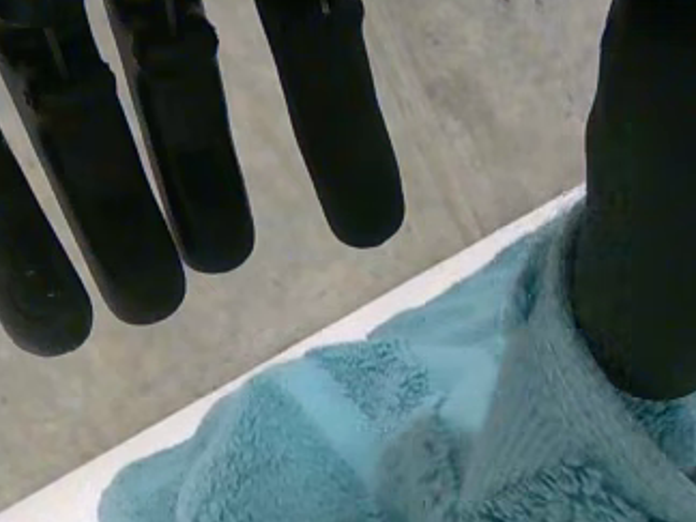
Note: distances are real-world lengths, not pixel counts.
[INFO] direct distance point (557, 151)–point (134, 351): 35.9 cm.
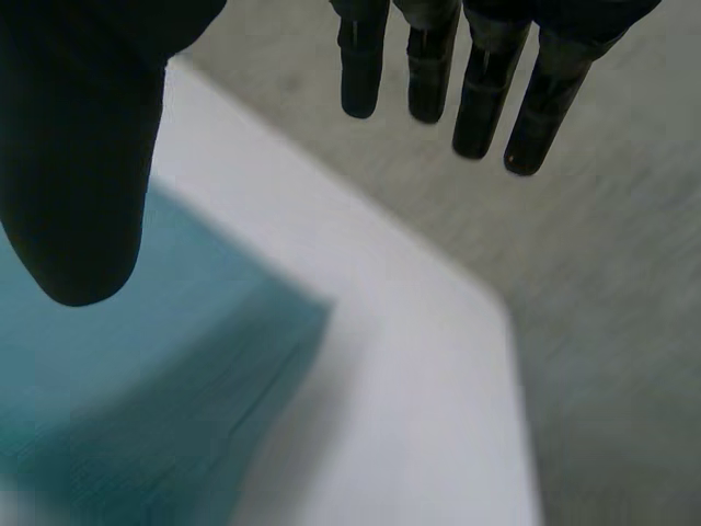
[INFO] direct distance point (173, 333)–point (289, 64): 46.8 cm.
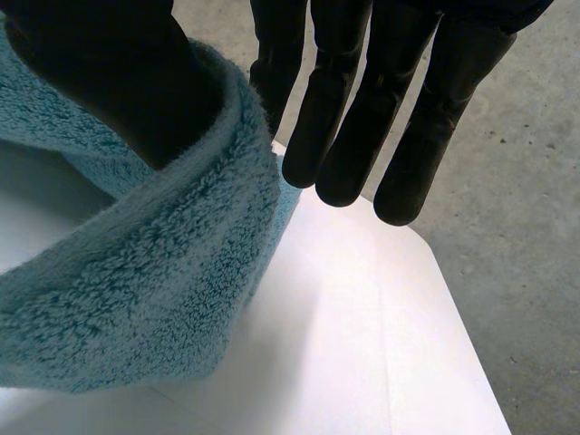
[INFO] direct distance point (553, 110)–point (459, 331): 41.0 cm.
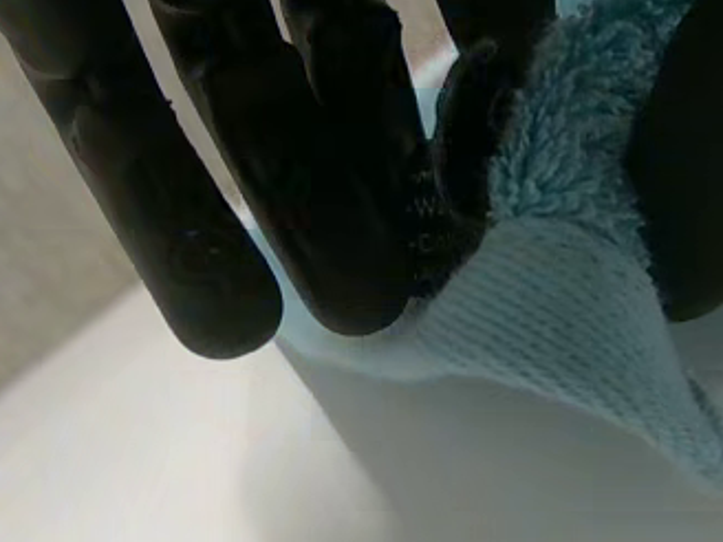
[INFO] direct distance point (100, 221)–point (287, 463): 37.5 cm.
